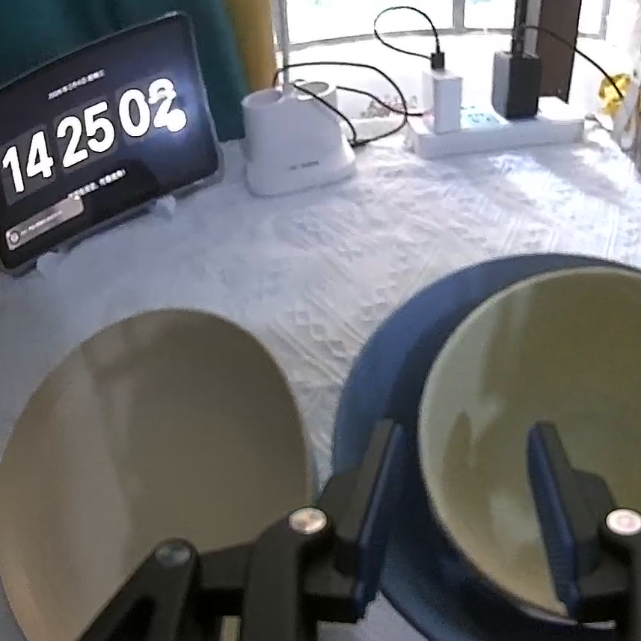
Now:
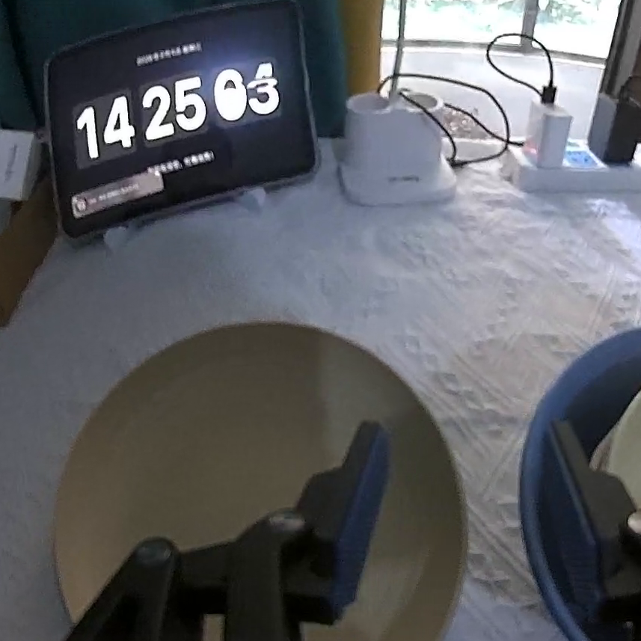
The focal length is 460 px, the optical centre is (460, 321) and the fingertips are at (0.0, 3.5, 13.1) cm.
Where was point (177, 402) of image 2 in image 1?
[86, 399]
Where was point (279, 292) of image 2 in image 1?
[183, 287]
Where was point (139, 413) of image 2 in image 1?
[51, 416]
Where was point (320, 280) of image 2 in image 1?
[220, 271]
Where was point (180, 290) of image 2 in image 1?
[100, 301]
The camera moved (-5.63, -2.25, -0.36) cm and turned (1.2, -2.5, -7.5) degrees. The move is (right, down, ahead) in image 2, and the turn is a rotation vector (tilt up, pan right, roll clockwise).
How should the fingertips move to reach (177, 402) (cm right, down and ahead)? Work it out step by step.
In image 1: (86, 399)
Lens distortion: too large to triangulate
Estimated depth ≈ 20.4 cm
Right of the camera ≈ -14.7 cm
Down from the camera ≈ 4.2 cm
Offset = (right, down, depth) − fingertips = (-14.7, 4.2, 20.4) − (0.0, 3.5, 13.1) = (-14.7, 0.7, 7.3) cm
Between the fingers? no
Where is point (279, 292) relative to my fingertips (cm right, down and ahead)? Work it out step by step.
In image 1: (183, 287)
Lens distortion: too large to triangulate
Estimated depth ≈ 29.9 cm
Right of the camera ≈ -12.5 cm
Down from the camera ≈ -2.0 cm
Offset = (right, down, depth) − fingertips = (-12.5, -2.0, 29.9) − (0.0, 3.5, 13.1) = (-12.5, -5.5, 16.8) cm
Between the fingers? no
